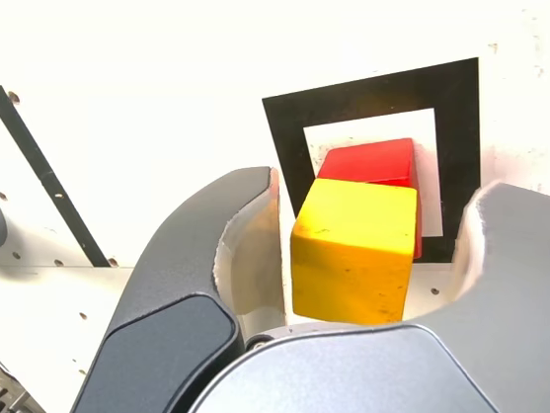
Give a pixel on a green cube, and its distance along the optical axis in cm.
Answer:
I don't see any green cube in this image.
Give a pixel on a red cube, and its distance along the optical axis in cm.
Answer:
(x=371, y=160), 17.3 centimeters
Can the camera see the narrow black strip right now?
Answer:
Yes
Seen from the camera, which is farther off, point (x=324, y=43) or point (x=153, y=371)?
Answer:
Point (x=324, y=43), it's more distant.
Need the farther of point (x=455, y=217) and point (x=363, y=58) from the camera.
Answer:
The farther one is point (x=455, y=217).
